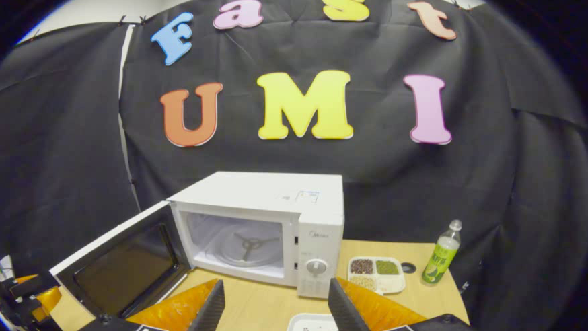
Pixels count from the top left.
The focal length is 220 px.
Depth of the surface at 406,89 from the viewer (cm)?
69.6 centimeters
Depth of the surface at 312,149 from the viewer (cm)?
81.5 centimeters
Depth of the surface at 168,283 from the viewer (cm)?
40.6 centimeters
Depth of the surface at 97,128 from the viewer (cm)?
64.6 centimeters
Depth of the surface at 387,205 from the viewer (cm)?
78.0 centimeters
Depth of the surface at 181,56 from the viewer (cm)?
78.5 centimeters
